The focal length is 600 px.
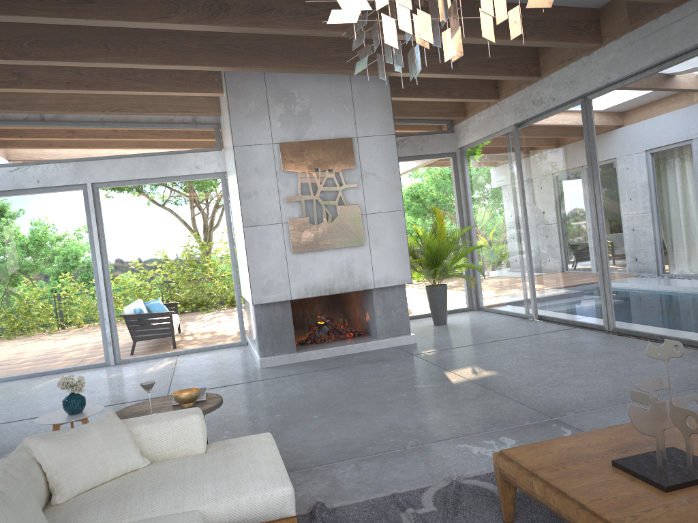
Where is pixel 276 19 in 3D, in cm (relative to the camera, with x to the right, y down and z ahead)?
(-66, -222, 553)

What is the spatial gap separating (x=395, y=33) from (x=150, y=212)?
7787 millimetres

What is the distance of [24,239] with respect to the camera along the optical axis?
8.63m

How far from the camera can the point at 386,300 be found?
7792 mm

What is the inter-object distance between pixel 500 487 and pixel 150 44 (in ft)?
18.6

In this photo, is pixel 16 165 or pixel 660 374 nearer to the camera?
pixel 660 374

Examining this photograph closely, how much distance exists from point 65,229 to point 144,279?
1319 mm

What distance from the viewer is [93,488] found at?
3006 mm

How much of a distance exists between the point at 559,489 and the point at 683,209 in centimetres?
441

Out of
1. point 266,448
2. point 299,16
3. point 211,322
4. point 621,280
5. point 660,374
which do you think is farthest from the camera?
point 211,322

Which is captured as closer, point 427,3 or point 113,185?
point 427,3

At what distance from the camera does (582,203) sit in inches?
286

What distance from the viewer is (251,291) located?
23.8ft

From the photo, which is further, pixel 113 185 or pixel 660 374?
pixel 113 185

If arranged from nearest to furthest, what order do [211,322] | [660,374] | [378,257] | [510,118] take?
[660,374] → [378,257] → [510,118] → [211,322]

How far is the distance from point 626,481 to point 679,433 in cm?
60

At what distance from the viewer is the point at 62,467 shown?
9.63 feet

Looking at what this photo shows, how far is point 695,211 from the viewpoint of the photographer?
5.62 meters

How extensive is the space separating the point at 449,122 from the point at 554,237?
10.3 ft

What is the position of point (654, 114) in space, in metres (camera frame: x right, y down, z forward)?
(3.02, -1.45, 5.97)

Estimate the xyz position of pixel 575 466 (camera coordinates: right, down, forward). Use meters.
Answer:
(0.94, 0.85, 2.50)

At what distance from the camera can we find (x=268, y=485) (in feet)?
9.35

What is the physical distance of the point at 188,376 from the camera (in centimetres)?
733
